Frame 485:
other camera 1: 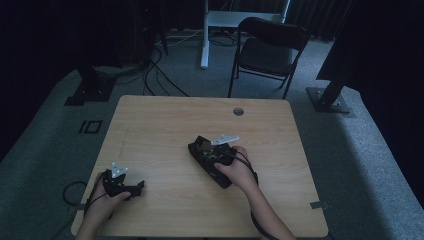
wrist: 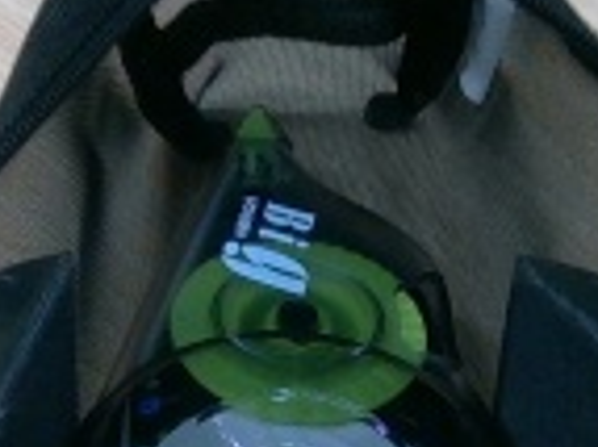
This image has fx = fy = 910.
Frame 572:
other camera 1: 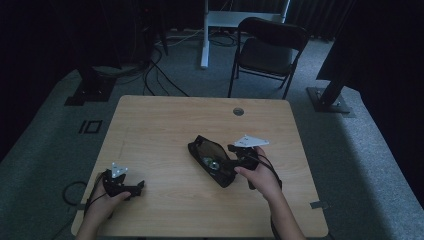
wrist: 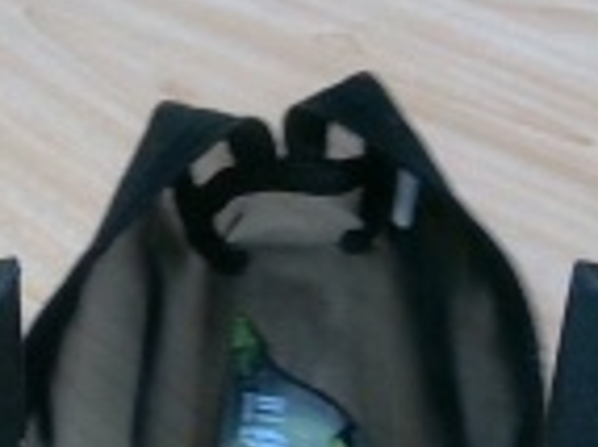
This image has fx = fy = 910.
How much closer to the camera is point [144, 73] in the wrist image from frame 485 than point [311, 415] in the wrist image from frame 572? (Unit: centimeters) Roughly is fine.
5
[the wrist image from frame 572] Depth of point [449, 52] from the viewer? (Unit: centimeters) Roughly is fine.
35
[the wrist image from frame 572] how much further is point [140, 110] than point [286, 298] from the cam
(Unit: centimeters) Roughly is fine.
8
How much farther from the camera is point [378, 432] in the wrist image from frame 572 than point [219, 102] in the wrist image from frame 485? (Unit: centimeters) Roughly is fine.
5
